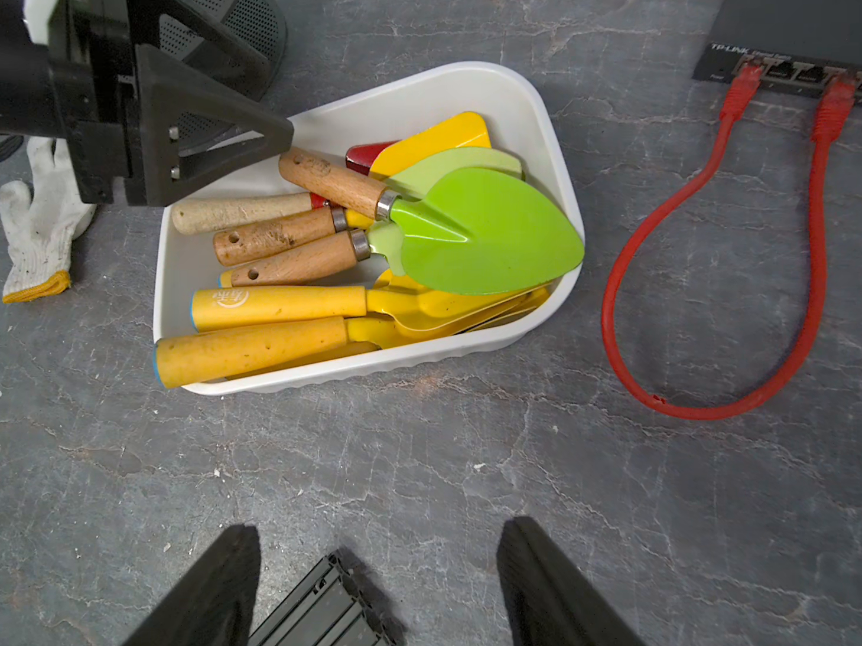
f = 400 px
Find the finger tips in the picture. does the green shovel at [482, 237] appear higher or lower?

Higher

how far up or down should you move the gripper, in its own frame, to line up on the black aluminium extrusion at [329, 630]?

0.142 m down

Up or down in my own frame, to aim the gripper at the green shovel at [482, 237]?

Up

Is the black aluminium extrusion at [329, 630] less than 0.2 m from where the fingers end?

Yes

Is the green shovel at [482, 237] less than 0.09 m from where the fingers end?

No

